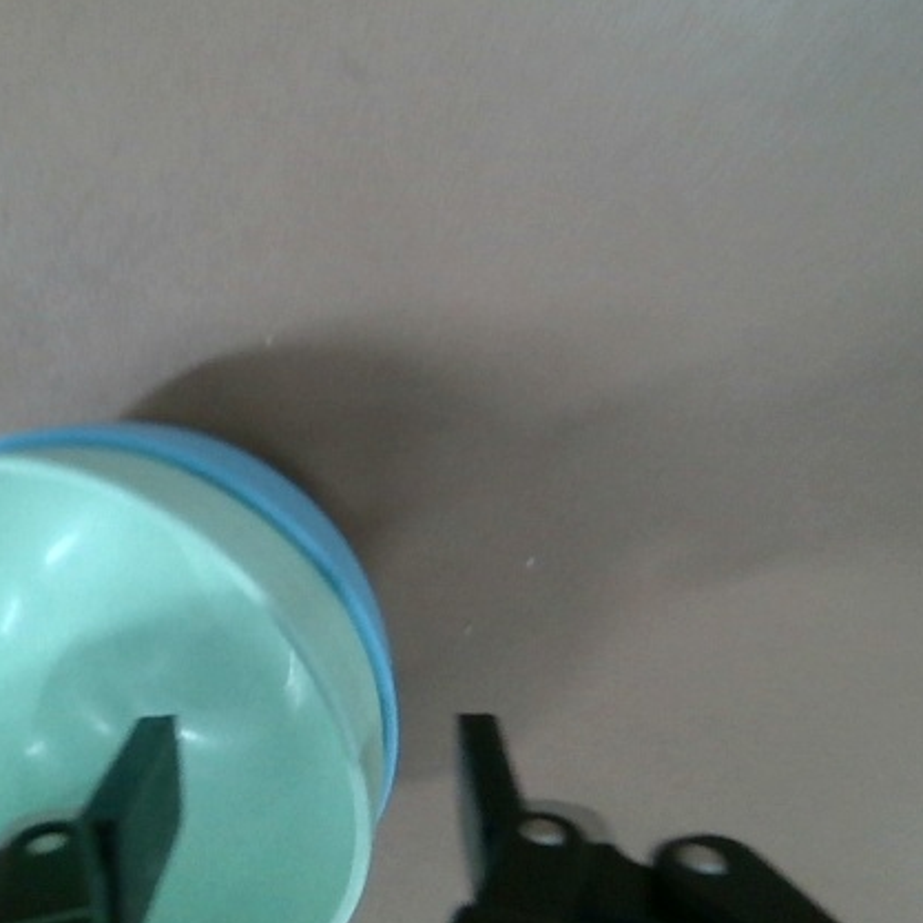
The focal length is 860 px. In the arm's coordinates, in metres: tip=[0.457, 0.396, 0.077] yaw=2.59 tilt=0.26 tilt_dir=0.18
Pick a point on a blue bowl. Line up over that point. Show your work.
Blue bowl: at (324, 552)
Where the gripper would land: (380, 593)
Error right in the image ≈ -0.003 m
Error up in the image ≈ 0.033 m
Image right, in the arm's axes = (cos(yaw), sin(yaw)) = (cos(2.59), sin(2.59)) = (-0.852, 0.524)
Image up, in the arm's axes = (-sin(yaw), cos(yaw)) = (-0.524, -0.852)
Move = error right · image right + error up · image up = -0.003 · (-0.852, 0.524) + 0.033 · (-0.524, -0.852) = (-0.015, -0.030) m
Target = tip + move = (0.457, 0.396) + (-0.015, -0.030) = (0.442, 0.366) m
Length of the move = √((-0.015)² + (-0.030)²) = 0.034 m
Lined up already (within 0.02 m)? 0.034 ≥ 0.02, so no
